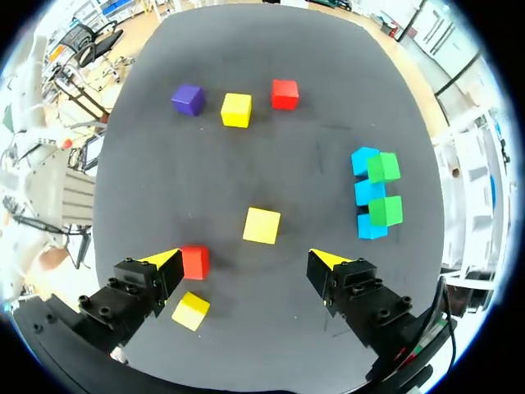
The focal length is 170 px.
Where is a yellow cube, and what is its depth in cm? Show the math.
Pixel: (261, 226)
Opposite edges: (245, 223), (277, 229)
Size in the image = sqrt((277 - 245)**2 + (229 - 223)**2) = 33 px
Actual size ~ 3.0 cm
Depth = focal length * actual size / size in the image = 170 * 3.0 / 33 = 15.5 cm
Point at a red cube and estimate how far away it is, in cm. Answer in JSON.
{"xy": [195, 261], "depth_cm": 15.0}
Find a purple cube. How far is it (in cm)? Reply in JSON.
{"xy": [187, 98], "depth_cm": 18.0}
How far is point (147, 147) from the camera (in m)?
0.200
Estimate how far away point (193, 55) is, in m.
0.232
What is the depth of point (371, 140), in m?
0.209
